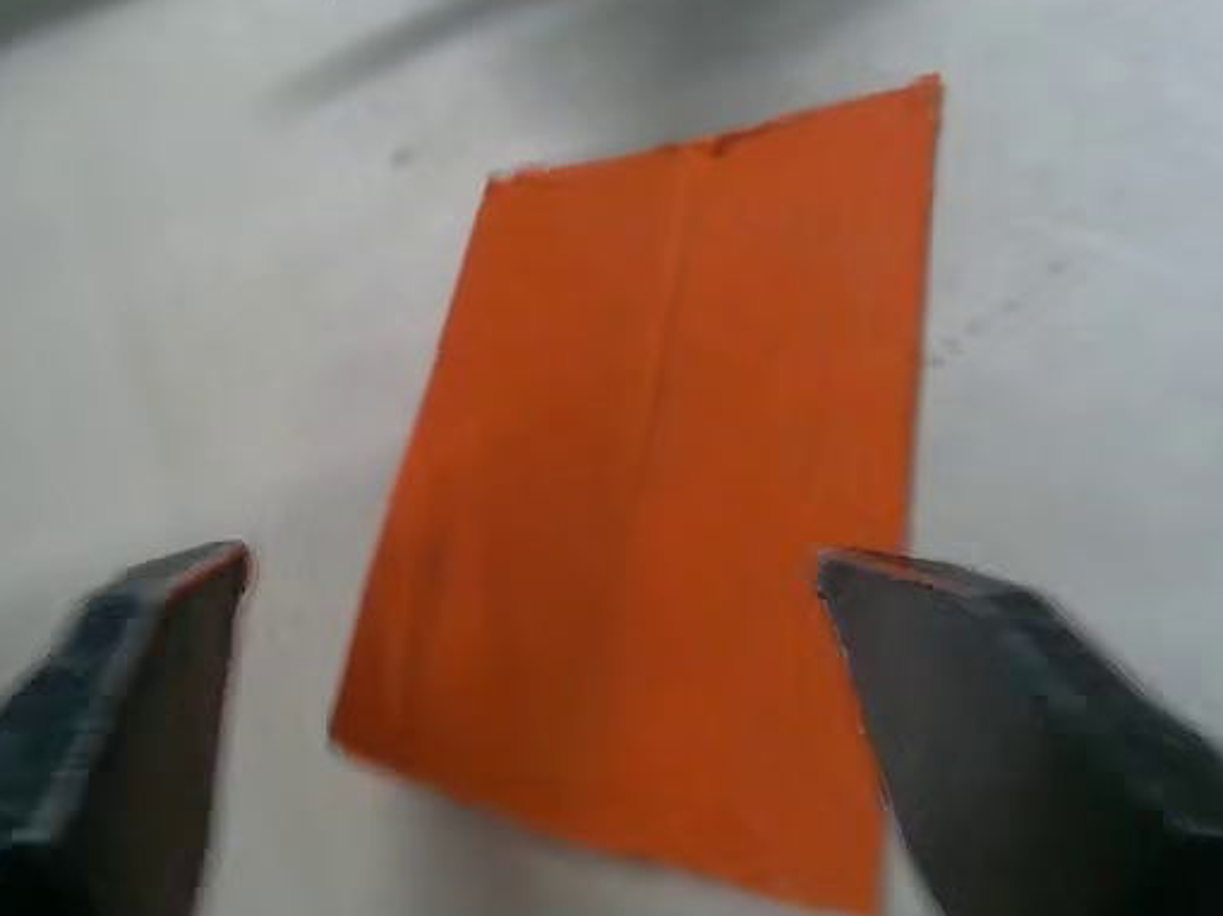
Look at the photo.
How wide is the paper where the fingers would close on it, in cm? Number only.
7.2
